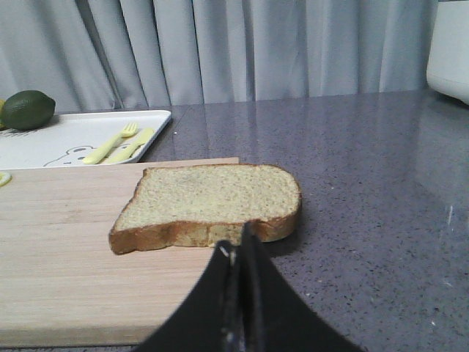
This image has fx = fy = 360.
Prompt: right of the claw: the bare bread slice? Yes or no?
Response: no

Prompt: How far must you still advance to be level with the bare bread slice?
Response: around 15.5cm

